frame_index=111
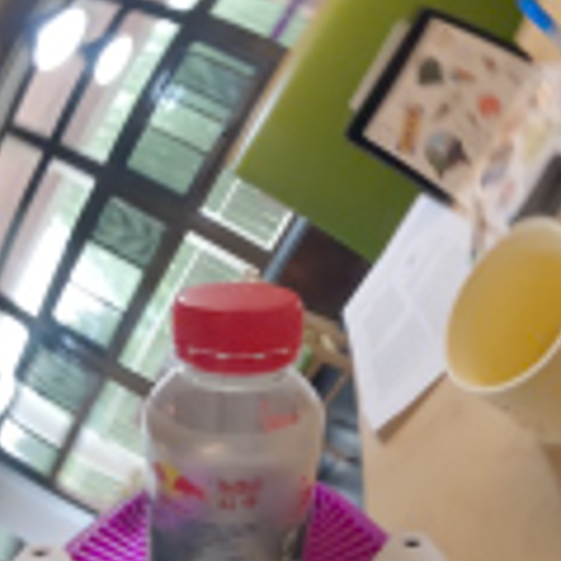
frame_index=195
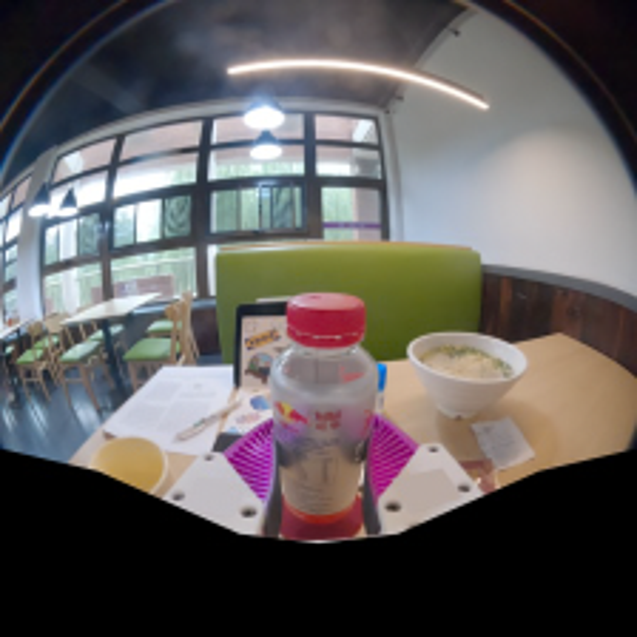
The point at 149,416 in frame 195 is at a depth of 0.32 metres.
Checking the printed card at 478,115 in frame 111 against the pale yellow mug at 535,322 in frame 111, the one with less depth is the pale yellow mug.
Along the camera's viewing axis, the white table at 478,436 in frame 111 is 0.24 metres out.
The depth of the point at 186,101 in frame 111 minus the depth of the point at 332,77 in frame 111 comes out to 1.64 metres.
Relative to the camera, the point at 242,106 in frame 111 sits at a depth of 2.63 metres.
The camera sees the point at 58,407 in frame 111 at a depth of 2.98 metres.
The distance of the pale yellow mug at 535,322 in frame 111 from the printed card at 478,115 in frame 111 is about 0.33 metres.
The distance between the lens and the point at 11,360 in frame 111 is 2.84 metres.
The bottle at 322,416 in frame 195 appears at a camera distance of 0.09 metres.
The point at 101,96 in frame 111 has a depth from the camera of 2.53 metres.
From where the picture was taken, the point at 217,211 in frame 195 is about 2.44 metres away.
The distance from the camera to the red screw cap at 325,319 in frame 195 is 0.09 metres.
